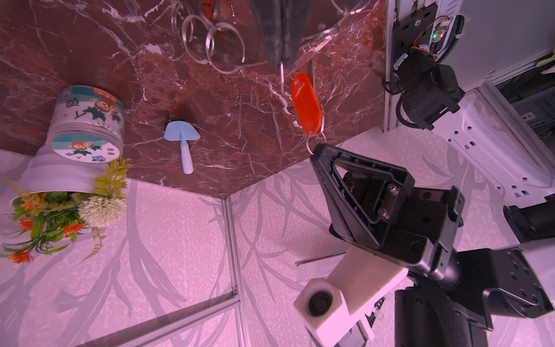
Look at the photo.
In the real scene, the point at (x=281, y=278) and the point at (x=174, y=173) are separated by 0.525 meters, point to point.
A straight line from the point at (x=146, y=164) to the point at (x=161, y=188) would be 0.184 meters long.
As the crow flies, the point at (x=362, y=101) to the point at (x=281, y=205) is 0.487 meters.
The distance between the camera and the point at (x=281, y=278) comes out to 0.751 meters.
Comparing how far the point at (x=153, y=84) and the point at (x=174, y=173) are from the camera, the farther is the point at (x=174, y=173).
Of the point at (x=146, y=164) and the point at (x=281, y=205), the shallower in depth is the point at (x=146, y=164).
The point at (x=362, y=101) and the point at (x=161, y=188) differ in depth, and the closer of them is the point at (x=362, y=101).
